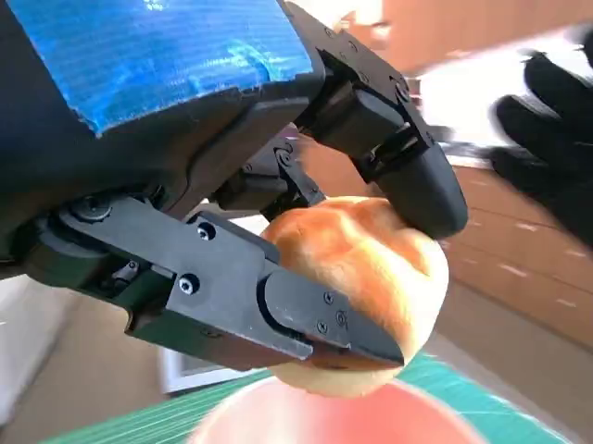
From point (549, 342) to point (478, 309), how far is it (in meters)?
0.400

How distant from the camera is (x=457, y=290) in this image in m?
2.334

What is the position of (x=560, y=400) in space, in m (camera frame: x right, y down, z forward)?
(0.983, 0.656, 1.336)

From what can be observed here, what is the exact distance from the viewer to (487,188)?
7.387 ft

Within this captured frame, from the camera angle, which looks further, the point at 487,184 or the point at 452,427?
the point at 487,184

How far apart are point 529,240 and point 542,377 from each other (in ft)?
2.537

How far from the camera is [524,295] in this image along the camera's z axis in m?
1.974

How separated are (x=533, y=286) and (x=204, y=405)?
6.776ft

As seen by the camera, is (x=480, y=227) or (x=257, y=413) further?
(x=480, y=227)

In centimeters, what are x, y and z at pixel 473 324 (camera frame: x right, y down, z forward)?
(93.9, 52.8, 190.7)

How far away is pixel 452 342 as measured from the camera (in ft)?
5.663

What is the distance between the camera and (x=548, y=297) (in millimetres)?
1851

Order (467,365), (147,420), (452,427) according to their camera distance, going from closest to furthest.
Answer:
(452,427), (147,420), (467,365)

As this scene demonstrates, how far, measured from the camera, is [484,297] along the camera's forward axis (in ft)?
7.329

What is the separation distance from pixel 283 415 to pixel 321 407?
3.3cm

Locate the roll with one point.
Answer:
(357,278)

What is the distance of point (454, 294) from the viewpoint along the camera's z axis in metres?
2.286

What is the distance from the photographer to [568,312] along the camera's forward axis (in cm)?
175.9
